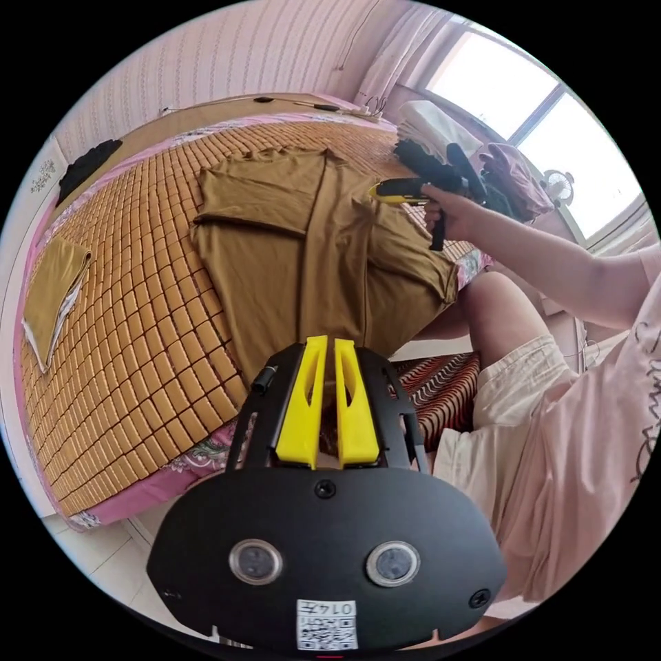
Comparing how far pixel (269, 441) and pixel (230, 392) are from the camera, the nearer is pixel (269, 441).
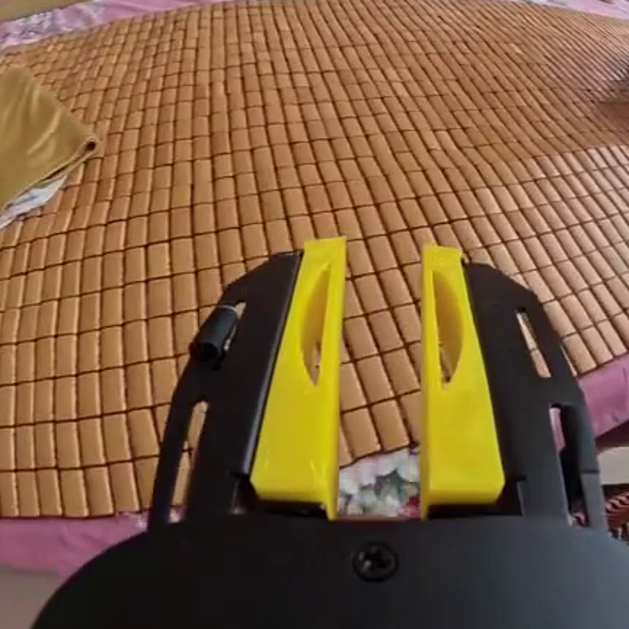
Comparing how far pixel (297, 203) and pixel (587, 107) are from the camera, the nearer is pixel (297, 203).
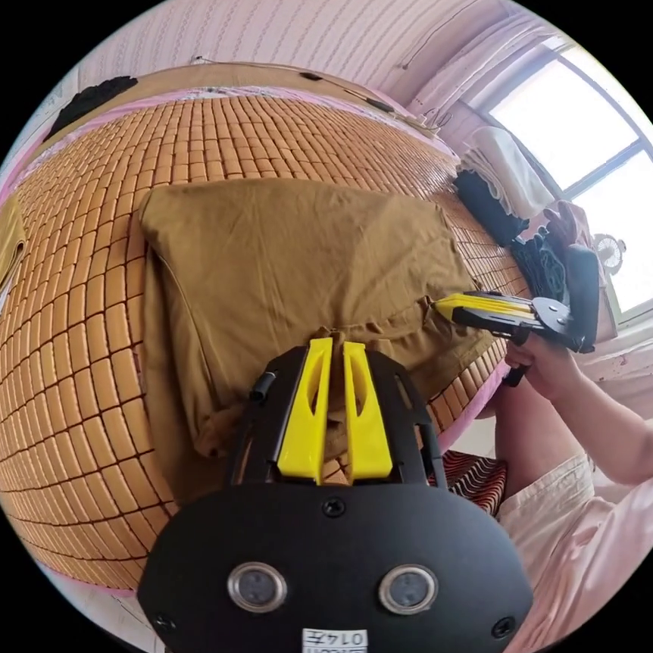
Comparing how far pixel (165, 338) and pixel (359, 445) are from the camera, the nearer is pixel (359, 445).
